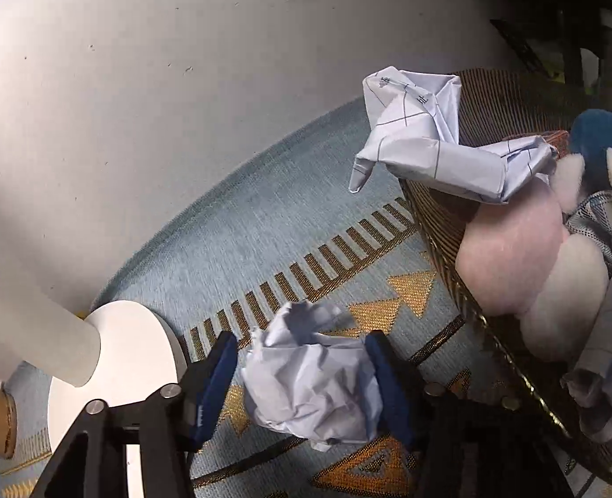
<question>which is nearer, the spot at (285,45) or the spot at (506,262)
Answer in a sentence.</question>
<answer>The spot at (506,262) is nearer the lens.</answer>
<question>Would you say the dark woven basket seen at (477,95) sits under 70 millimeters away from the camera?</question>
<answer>No</answer>
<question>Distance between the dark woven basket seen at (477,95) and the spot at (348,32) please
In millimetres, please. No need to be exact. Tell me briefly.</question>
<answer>About 109 millimeters apart.</answer>
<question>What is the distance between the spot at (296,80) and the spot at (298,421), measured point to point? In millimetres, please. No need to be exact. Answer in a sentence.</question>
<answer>They're about 208 millimeters apart.</answer>
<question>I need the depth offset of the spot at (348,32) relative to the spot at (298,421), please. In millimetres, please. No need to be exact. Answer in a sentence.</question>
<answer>It's 80 millimeters deeper.</answer>
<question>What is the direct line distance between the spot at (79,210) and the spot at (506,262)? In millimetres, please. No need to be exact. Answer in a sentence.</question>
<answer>My estimate is 238 millimeters.</answer>
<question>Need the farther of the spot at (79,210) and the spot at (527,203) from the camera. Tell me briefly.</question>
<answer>Looks like the spot at (79,210).</answer>
